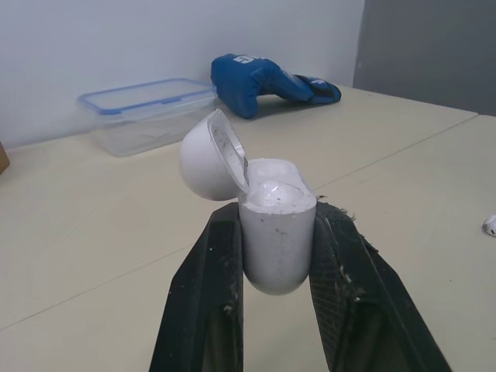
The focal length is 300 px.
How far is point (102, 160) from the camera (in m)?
0.459
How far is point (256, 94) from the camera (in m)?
0.577
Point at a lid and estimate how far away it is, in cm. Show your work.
Pixel: (214, 163)
Endpoints: (195, 127), (231, 198)
Size in the image = √((231 - 195)² + (198 - 127)²) = 80 px
True size ≈ 2.1 cm
Distance from the camera = focal length × true size / size in the image = 300 × 2.1 / 80 = 7.9 cm
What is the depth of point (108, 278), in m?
0.247
